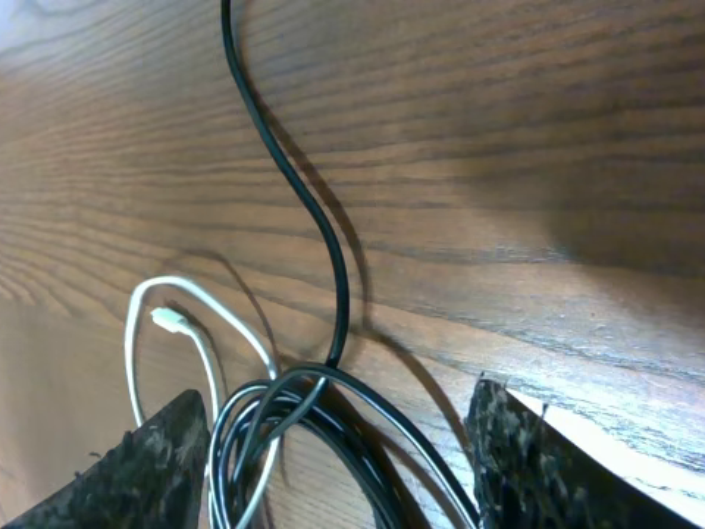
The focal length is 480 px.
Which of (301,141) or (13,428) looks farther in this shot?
(13,428)

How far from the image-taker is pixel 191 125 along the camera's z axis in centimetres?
23.2

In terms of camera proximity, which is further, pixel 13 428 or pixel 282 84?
pixel 13 428

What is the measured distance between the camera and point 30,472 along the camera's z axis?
423mm

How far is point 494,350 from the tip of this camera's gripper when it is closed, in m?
0.070

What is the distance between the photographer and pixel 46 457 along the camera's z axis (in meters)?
0.392

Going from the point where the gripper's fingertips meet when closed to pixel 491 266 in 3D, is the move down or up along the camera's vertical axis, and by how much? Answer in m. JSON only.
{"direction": "up", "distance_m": 0.034}

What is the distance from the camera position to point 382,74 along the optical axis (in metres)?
0.163

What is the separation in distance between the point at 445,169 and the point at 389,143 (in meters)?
0.023

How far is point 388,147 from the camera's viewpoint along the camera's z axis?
0.535ft

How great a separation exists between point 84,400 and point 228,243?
0.208 m

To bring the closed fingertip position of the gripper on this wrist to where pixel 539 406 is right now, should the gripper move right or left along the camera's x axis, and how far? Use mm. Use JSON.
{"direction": "right", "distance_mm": 58}

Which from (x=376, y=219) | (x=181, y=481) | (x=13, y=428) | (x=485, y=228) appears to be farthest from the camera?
(x=13, y=428)

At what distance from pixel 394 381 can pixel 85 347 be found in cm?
25.9

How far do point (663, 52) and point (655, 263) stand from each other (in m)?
0.050

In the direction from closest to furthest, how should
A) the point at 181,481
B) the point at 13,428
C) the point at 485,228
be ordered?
the point at 181,481
the point at 485,228
the point at 13,428

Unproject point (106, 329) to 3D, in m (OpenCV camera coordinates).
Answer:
(-0.162, 0.043, 0.305)

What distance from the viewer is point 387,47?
16.1cm

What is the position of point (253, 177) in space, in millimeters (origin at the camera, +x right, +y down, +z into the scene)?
(-43, -38, 206)

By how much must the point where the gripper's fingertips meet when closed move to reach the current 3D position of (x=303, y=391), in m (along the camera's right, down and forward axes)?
(-0.014, 0.015, 0.090)

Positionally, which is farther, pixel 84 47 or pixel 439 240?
pixel 84 47

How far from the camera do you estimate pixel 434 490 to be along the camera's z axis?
16.0 centimetres

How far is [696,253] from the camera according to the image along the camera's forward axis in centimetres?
11.4

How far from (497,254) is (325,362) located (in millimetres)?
76

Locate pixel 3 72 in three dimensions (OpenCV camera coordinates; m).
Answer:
(-0.311, -0.171, 0.403)

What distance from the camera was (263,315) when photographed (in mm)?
207

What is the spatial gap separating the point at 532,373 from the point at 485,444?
0.189 feet
